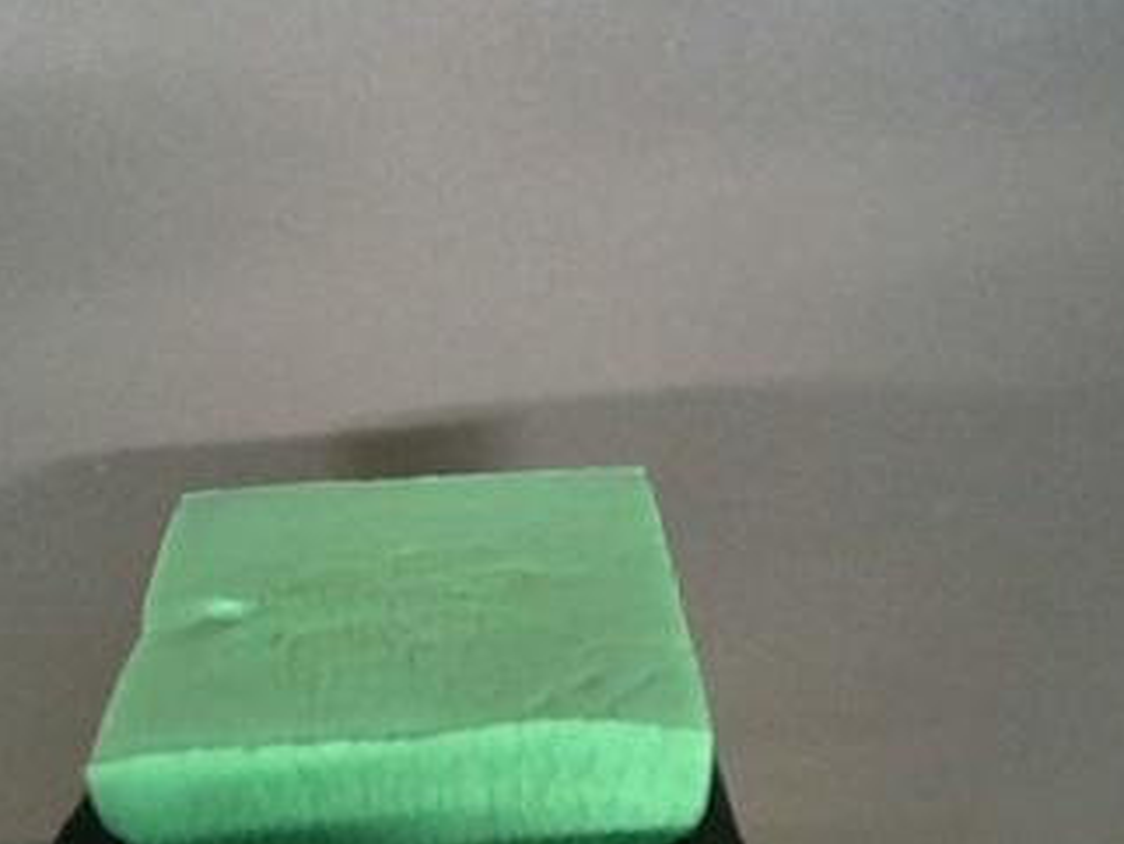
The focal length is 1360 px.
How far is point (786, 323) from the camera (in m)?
0.222
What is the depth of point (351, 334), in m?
0.214
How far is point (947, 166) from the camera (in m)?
0.218
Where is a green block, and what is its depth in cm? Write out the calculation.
Position in the image: (404, 761)
Edge pixels: (100, 808), (705, 800)
Size in the image = sqrt((705 - 100)**2 + (808 - 800)**2) = 605 px
Actual size ~ 5.8 cm
Distance = focal length * actual size / size in the image = 1360 * 5.8 / 605 = 13.0 cm
